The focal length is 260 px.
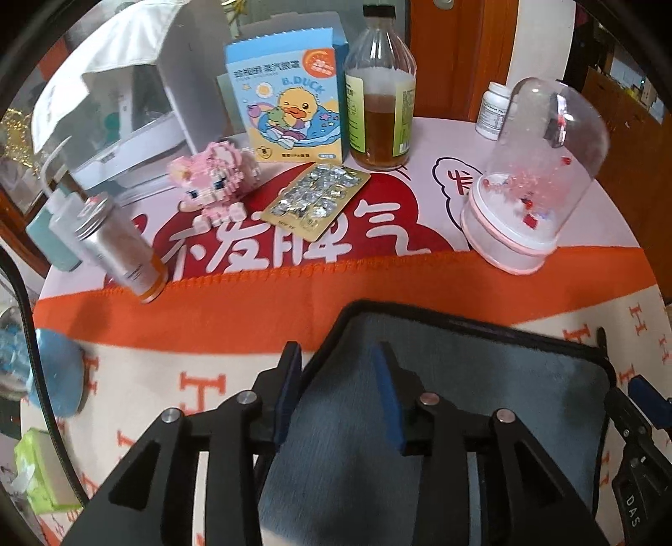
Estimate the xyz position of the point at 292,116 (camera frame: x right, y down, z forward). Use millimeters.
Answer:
(-46, -190, 247)

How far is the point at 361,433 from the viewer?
0.144m

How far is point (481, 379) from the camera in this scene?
157mm

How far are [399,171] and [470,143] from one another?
16.5 centimetres

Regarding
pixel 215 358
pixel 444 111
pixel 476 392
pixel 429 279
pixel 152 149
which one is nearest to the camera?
pixel 476 392

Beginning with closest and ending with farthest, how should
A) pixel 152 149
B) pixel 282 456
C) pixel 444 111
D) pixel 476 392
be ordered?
1. pixel 282 456
2. pixel 476 392
3. pixel 152 149
4. pixel 444 111

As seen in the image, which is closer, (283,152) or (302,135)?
(302,135)

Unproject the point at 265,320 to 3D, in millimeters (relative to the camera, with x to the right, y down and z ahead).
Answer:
(-55, 29, 202)

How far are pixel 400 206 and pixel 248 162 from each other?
0.168 meters

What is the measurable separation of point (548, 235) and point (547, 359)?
112 mm

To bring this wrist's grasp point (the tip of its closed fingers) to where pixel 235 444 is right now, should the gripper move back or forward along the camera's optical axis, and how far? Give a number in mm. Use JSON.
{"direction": "back", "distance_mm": 73}

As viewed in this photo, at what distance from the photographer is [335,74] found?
0.195m

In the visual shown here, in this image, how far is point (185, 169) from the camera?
20.3 centimetres

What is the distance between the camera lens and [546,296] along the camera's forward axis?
19.0cm

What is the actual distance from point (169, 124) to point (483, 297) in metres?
0.384

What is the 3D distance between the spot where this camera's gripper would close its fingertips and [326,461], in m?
0.074

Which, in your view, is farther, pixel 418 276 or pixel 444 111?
pixel 444 111

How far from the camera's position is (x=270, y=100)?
0.229 m

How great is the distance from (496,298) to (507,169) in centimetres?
11.1

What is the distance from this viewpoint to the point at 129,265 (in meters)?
0.181

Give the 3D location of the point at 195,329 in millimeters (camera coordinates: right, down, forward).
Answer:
(-122, 39, 202)

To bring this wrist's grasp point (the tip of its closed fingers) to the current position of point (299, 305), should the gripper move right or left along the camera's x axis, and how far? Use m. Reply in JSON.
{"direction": "left", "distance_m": 0.027}

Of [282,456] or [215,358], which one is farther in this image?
[215,358]

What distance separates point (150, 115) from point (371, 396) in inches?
14.99

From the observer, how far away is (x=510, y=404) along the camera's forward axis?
144 millimetres

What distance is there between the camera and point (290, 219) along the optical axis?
9.73 inches

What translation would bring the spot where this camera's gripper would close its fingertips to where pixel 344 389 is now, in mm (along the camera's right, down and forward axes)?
(7, 34, 29)
